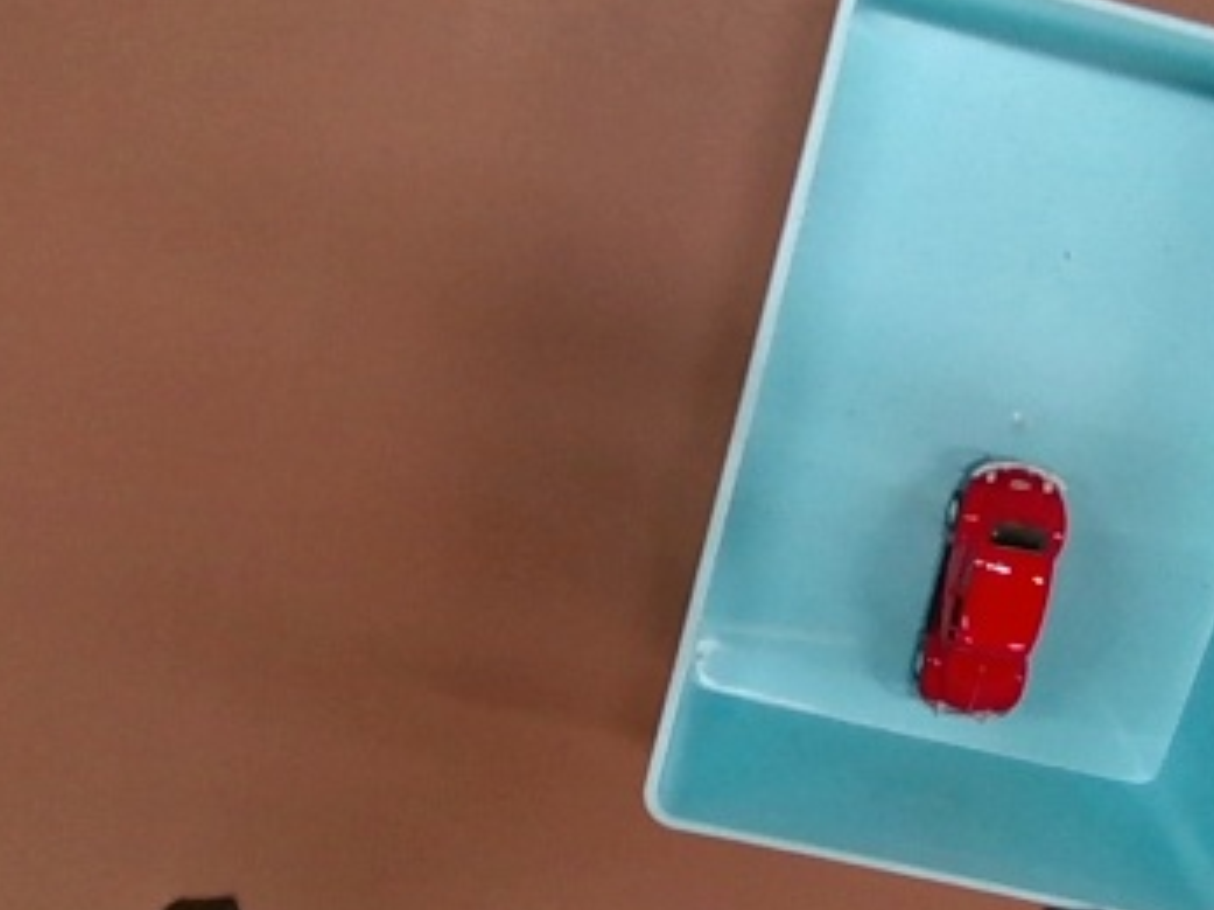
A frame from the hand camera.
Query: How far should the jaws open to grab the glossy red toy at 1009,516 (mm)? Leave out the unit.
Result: 44
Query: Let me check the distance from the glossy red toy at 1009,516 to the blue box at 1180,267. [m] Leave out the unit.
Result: 0.122
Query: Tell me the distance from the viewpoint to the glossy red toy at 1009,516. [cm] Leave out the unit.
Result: 53.9
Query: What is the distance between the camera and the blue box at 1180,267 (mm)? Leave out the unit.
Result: 543
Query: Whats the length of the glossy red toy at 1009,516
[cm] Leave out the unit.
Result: 10.4
